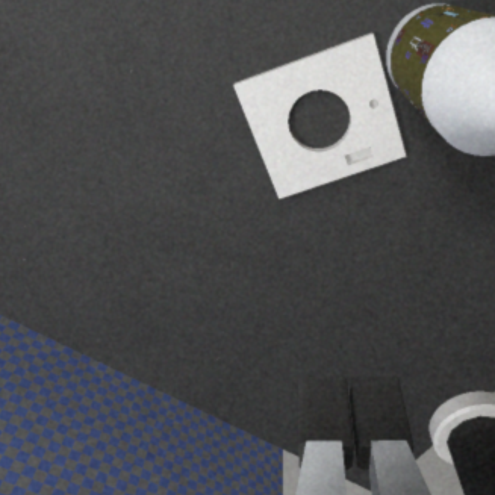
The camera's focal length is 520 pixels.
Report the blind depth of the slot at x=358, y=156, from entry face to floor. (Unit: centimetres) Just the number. 0.6
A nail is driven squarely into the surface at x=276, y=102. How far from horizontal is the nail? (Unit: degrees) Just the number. 90
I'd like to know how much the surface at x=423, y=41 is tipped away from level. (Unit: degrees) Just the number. 90
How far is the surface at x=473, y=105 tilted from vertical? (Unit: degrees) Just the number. 30
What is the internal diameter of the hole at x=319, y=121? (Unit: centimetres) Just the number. 4.7
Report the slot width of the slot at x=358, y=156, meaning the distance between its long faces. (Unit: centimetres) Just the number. 0.9
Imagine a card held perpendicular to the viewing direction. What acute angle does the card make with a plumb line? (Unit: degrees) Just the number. 61
